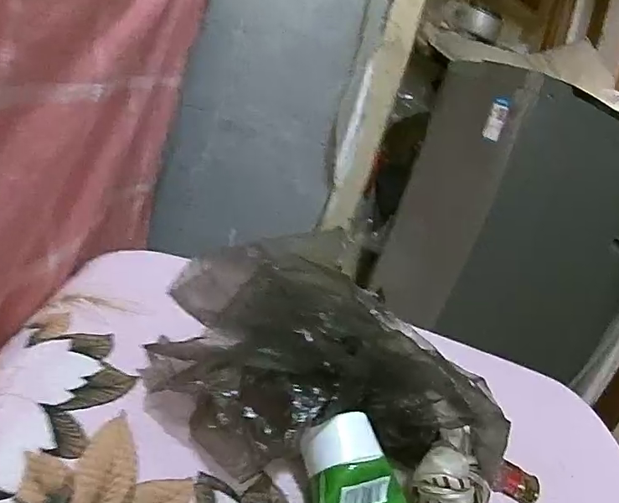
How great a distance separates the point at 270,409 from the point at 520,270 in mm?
1044

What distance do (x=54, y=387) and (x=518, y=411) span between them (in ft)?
1.023

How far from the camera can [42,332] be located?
9.07 inches

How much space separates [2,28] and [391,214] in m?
1.481

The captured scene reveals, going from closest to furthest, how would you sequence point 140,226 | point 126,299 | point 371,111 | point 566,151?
1. point 126,299
2. point 140,226
3. point 371,111
4. point 566,151

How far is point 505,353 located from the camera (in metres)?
1.182

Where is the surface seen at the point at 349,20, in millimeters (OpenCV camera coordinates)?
(62, -285, 588)

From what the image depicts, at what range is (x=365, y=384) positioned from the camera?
20.7 centimetres

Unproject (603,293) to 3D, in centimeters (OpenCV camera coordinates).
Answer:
(74.0, 5.2, 113.7)

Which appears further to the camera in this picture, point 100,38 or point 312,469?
point 100,38

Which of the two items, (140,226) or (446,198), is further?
(446,198)

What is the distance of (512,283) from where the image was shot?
1.117 m

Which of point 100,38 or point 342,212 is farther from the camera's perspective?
point 342,212

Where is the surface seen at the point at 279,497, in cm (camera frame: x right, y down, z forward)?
(-1.0, 9.8, 19.1)

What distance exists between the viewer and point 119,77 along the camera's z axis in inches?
11.66

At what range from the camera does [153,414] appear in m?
0.208

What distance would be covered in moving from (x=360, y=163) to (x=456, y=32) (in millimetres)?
1433

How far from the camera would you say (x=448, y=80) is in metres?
1.372

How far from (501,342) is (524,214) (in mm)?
313

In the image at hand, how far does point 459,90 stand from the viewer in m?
1.296

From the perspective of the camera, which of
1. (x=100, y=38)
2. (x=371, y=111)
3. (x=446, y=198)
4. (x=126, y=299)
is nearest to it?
(x=100, y=38)

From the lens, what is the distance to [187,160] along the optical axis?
0.629 meters

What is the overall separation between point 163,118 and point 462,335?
2.953 feet
